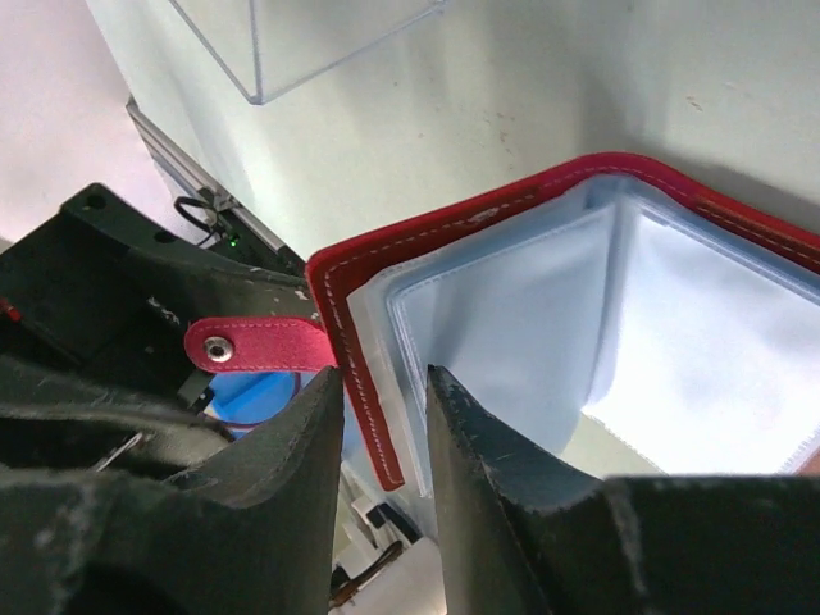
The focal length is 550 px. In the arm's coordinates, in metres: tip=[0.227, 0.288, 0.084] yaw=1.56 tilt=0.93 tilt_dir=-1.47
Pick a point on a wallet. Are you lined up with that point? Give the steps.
Wallet: at (624, 304)
Spot straight below the gripper: (384, 373)
Gap right in the image ≈ 0.026 m
Gap up in the image ≈ 0.005 m
Image right, in the arm's axes = (cos(yaw), sin(yaw)) = (cos(1.56), sin(1.56)) = (0.011, 1.000)
Image up, in the arm's axes = (-sin(yaw), cos(yaw)) = (-1.000, 0.011)
Move = gap right * image right + gap up * image up = 0.026 * (0.011, 1.000) + 0.005 * (-1.000, 0.011) = (-0.005, 0.026) m
New position = tip + move = (0.227, 0.288) + (-0.005, 0.026) = (0.222, 0.314) m
Distance to move = sqrt((-0.005)^2 + 0.026^2) = 0.026 m
Lined up (within 0.02 m)? 0.026 >= 0.02, so no
